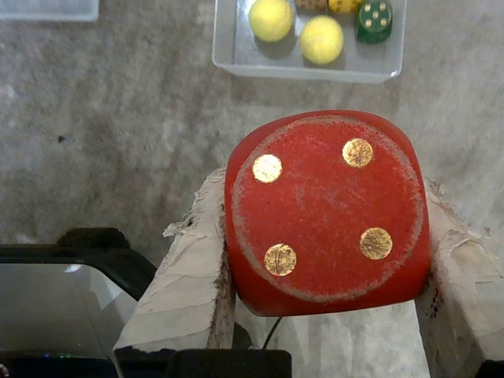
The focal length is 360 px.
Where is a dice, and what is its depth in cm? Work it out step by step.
Location: (381, 21)
Opposite edges: (356, 21), (392, 21)
Apparent size = 392 - 356 = 36 px
True size ≈ 5.2 cm
Distance = focal length × true size / apparent size = 360 × 5.2 / 36 = 52.0 cm
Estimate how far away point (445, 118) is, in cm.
56.5
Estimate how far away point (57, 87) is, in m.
0.596
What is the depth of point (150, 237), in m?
0.604
